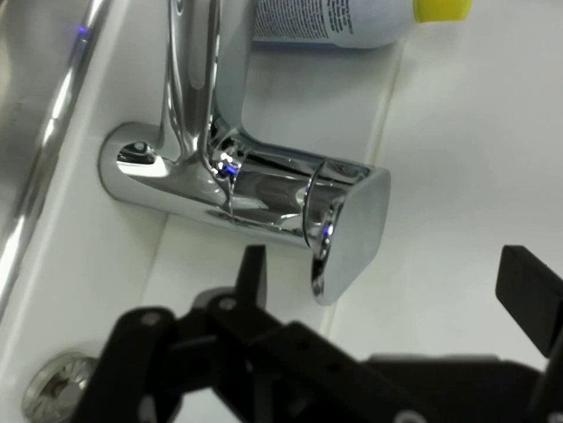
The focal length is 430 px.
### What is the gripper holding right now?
The gripper doesn't appear to be holding anything.

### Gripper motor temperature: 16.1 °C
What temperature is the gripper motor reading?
16.1 °C

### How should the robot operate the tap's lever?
Push it gently, without forcing it.

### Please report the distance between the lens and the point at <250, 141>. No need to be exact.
approx. 25 cm

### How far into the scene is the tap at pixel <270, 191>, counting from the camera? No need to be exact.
approx. 23 cm

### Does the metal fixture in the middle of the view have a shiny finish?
Yes, it has a shiny, reflective finish.

